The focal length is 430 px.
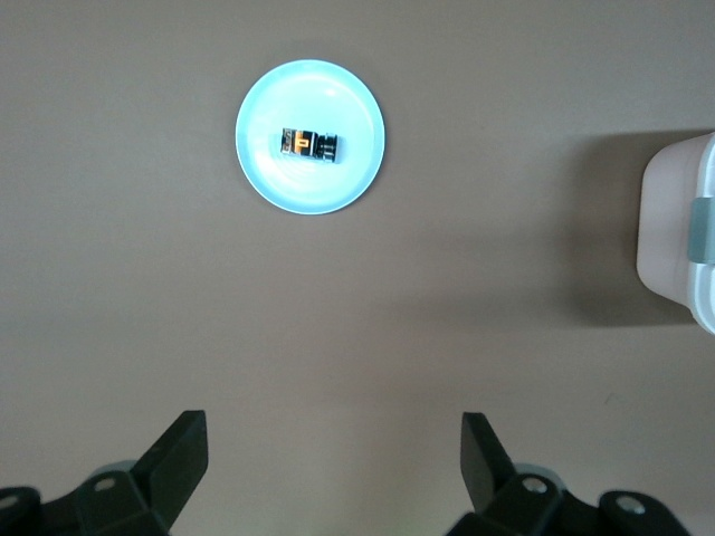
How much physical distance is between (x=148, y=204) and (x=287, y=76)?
246 mm

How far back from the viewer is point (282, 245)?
576 millimetres

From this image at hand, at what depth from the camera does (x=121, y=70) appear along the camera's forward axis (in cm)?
53.8

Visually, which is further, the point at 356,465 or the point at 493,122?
the point at 356,465

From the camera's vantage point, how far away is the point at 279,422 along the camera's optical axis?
619 millimetres

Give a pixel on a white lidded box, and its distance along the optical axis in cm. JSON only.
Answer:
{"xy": [670, 223], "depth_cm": 49.0}

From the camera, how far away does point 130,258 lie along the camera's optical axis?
1.899 feet

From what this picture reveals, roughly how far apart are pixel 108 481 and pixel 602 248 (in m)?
0.615

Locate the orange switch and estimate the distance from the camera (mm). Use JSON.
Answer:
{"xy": [312, 145], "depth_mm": 519}

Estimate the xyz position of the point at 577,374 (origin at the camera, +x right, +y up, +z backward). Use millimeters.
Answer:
(305, -144, -607)

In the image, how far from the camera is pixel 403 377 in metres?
0.608

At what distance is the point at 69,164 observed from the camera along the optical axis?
55.8 centimetres

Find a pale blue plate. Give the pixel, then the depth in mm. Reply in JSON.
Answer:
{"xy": [335, 190], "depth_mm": 559}

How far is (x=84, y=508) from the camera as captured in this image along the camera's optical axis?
9.6 cm

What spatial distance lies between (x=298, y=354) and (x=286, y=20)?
16.93 inches

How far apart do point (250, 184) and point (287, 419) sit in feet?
1.087

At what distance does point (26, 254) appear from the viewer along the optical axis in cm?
57.8

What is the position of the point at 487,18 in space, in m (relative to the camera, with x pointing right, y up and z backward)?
(0.156, 0.313, -0.528)

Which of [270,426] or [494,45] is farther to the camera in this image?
[270,426]
